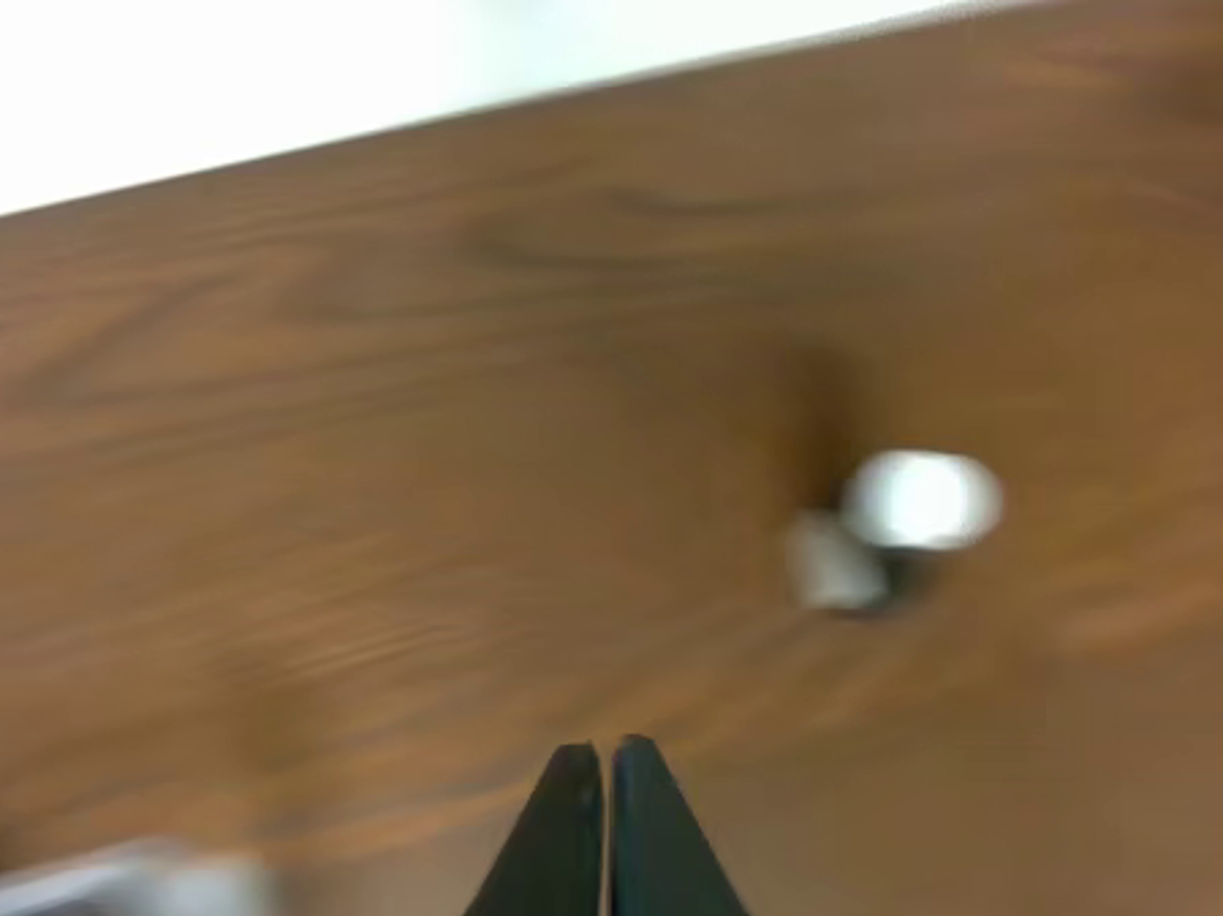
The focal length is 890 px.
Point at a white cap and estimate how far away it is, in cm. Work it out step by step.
Pixel: (922, 504)
Opposite edges: (919, 546), (926, 451)
Span in the image = sqrt((926 - 919)^2 + (546 - 451)^2) = 95 px
Physical span ≈ 3.2 cm
Depth = focal length * physical span / span in the image = 890 * 3.2 / 95 = 30.0 cm
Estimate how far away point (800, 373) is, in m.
0.42
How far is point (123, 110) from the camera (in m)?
0.40
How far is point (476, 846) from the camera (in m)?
0.36
